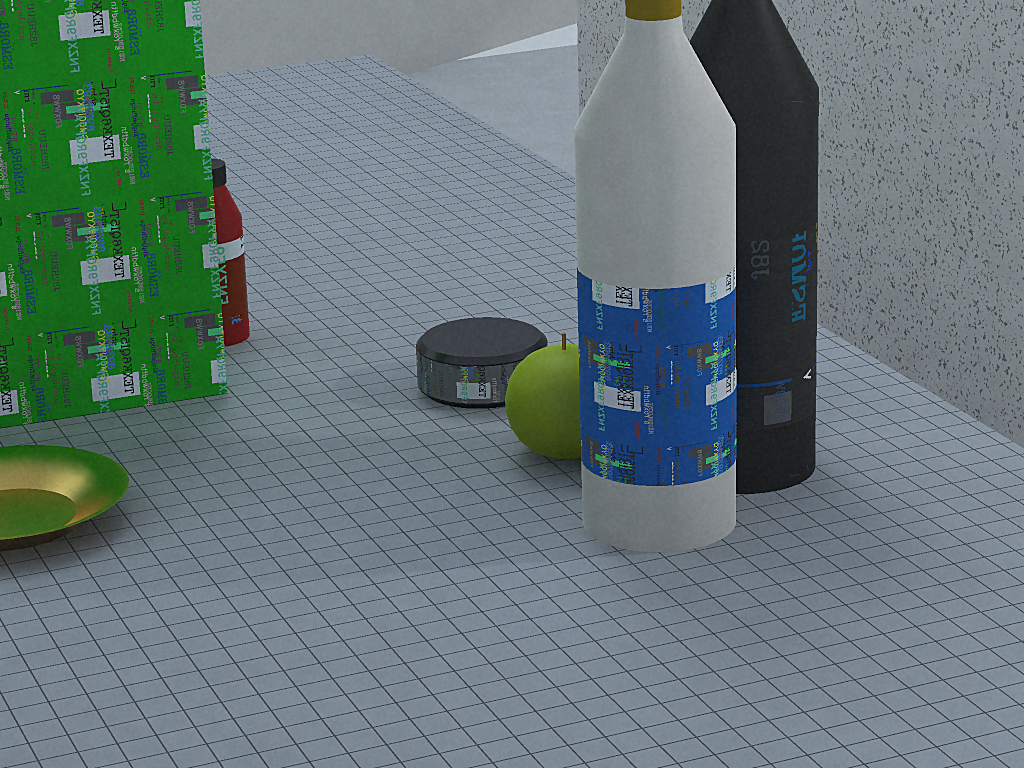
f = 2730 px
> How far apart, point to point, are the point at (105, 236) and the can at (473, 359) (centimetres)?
24 cm
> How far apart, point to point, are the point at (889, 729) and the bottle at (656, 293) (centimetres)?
28 cm
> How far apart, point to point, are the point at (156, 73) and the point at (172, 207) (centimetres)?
9 cm
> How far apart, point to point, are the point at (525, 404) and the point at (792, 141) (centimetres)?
23 cm
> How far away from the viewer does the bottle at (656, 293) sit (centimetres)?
147 cm
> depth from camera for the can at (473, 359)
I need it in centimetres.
173 cm
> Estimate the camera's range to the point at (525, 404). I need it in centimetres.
163 cm
